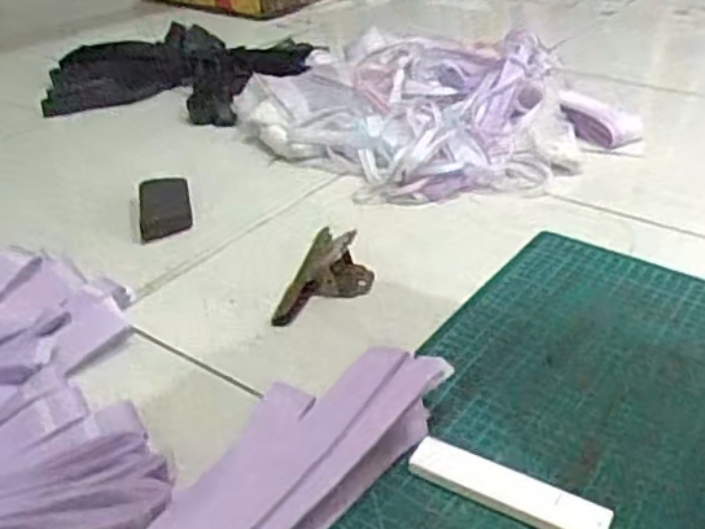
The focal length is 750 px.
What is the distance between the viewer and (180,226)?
27.89 inches

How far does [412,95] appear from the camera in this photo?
83.3 centimetres

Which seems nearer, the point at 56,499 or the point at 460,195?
the point at 56,499

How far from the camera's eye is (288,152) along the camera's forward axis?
2.694ft

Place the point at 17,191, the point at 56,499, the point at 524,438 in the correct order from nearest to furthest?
the point at 56,499 < the point at 524,438 < the point at 17,191

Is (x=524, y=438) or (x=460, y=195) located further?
(x=460, y=195)

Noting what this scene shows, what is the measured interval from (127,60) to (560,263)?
641 millimetres

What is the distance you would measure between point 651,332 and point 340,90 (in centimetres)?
44.7

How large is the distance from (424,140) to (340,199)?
0.338ft

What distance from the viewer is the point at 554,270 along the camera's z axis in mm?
639

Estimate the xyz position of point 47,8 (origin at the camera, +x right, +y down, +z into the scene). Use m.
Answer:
(-0.559, -0.469, 1.376)

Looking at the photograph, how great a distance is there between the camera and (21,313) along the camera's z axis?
1.846ft

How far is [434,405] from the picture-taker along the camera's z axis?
500mm

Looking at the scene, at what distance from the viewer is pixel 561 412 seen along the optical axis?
51.0 cm

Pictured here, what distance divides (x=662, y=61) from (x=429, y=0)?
48.2 centimetres

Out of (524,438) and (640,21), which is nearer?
(524,438)

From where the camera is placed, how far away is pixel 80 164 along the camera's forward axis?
848 mm

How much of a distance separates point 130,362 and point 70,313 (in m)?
0.07

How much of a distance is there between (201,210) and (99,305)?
0.18m

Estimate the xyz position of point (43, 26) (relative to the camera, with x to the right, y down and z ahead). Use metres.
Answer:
(-0.579, -0.445, 1.406)

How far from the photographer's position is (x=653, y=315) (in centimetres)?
59.4

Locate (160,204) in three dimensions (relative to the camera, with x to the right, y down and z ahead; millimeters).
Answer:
(-184, -58, 717)

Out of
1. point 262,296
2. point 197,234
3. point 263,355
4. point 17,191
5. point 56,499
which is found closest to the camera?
point 56,499
